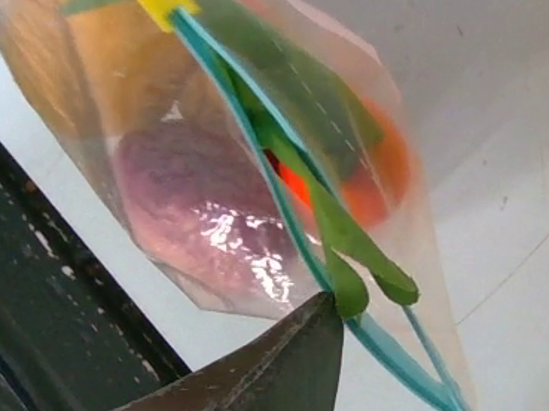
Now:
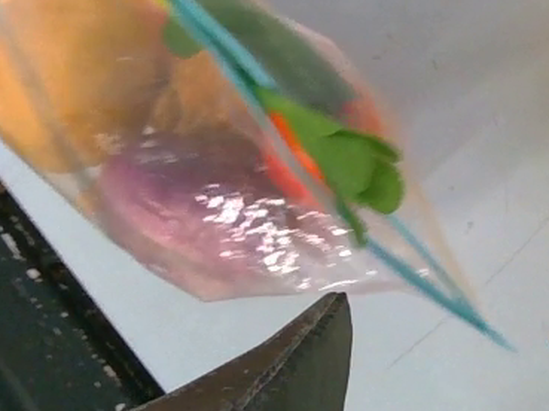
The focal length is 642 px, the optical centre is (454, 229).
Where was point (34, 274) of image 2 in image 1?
[68, 271]
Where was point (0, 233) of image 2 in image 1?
[33, 231]
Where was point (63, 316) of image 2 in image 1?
[99, 312]
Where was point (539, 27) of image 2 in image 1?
out of view
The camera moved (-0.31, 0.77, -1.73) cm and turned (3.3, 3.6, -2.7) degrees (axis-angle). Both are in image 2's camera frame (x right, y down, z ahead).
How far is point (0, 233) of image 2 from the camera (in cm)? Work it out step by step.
Match in image 1: (33, 231)
Lens distortion: too large to triangulate
Depth by eye ~ 36.8 cm
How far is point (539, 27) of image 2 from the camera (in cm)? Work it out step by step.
Match in image 1: out of view, so can't triangulate
Depth by eye ~ 41.6 cm
